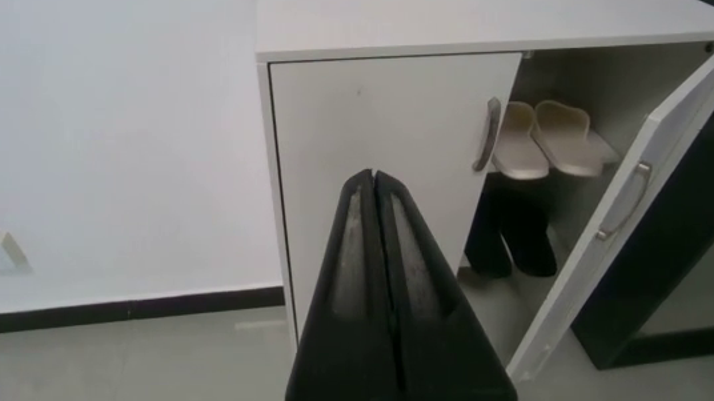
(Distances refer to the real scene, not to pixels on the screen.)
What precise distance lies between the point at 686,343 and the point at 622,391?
0.168 meters

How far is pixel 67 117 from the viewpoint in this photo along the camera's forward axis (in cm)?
63.3

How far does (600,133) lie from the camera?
0.648 m

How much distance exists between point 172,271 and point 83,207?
21.2 centimetres

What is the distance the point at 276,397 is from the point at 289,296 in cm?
40.2

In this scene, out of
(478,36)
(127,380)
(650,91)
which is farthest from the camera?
(127,380)

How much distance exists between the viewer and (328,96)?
385mm

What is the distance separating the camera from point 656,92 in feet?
1.775

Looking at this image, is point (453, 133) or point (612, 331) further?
point (612, 331)

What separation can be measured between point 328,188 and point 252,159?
317mm

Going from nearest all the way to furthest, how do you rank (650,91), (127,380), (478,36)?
(478,36)
(650,91)
(127,380)

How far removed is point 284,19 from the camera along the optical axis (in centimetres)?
40.6

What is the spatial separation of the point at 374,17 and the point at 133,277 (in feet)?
2.395

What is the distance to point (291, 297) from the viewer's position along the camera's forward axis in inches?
22.34

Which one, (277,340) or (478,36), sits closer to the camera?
(478,36)

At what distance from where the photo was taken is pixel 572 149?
1.937 ft

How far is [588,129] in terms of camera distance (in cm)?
61.8

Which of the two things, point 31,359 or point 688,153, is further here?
point 31,359

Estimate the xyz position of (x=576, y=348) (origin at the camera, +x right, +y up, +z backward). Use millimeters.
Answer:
(473, -322, -966)

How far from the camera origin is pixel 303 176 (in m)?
0.437

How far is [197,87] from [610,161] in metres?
0.590

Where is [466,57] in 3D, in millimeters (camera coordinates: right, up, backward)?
(96, 126, -392)

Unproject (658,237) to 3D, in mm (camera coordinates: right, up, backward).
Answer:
(495, -61, -739)
